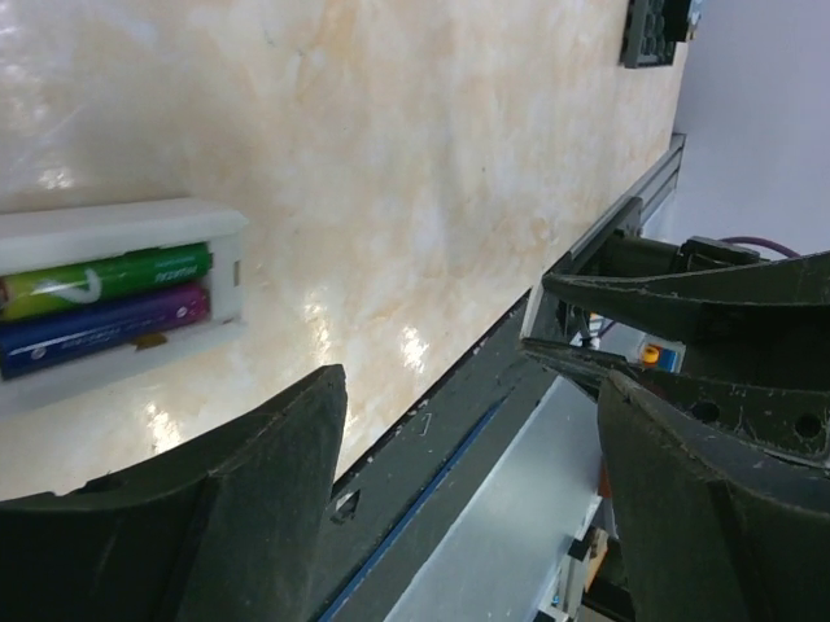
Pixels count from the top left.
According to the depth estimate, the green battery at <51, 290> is one hundred six millimetres from the camera.
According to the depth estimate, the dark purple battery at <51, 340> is one hundred nine millimetres from the camera.
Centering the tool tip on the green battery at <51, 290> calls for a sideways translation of eighty millimetres left.
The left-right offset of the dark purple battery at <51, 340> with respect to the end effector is eighty-two millimetres left.
